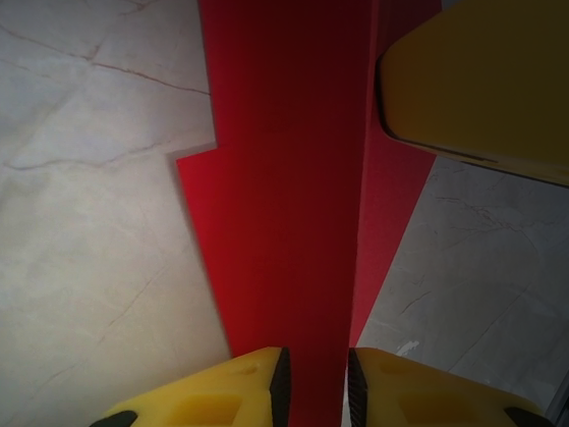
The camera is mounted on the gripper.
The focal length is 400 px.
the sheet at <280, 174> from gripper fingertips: 0.046 m
